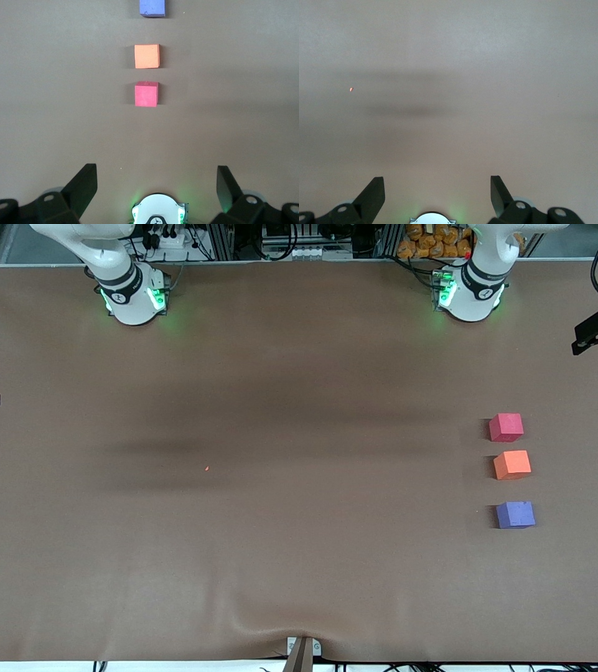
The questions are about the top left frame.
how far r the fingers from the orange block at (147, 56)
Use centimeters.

Approximately 40.6cm.

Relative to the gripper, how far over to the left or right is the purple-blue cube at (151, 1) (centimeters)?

Left by 3.5cm.

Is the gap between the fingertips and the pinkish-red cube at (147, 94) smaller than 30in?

Yes.

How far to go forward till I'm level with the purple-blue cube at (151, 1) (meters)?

Approximately 0.356m.

